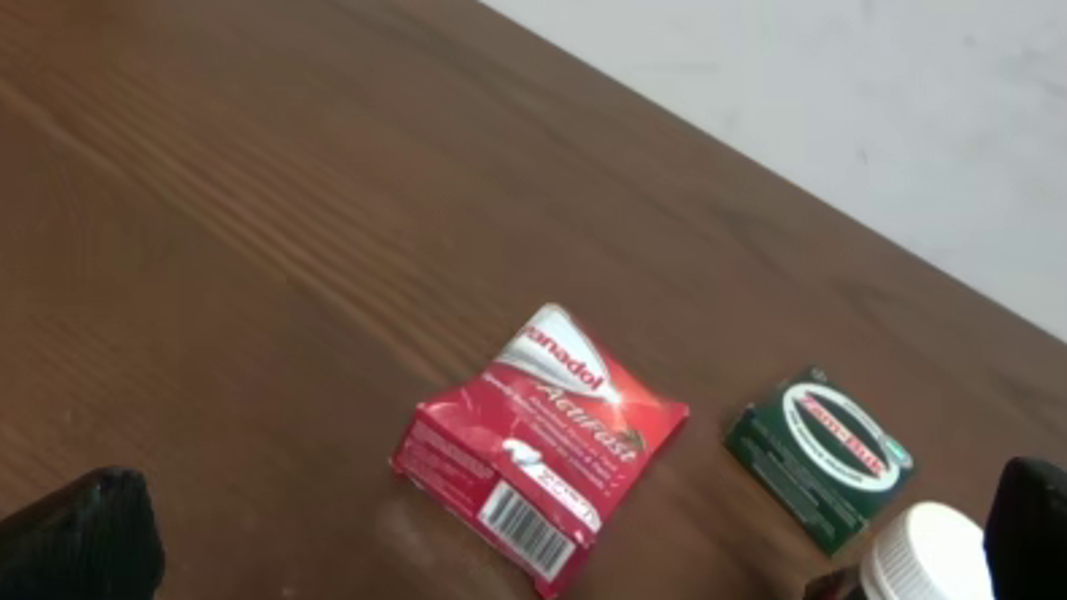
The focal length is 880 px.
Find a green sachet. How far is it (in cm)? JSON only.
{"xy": [822, 452], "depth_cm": 35.6}
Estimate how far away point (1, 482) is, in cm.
24.4
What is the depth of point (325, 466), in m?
0.291
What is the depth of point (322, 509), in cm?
27.8
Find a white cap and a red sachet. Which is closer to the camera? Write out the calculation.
White cap: at (911, 590), depth ≈ 20.3 cm
Red sachet: at (544, 447), depth ≈ 28.4 cm
Compare the depths: 20.3 < 28.4
Closer: white cap
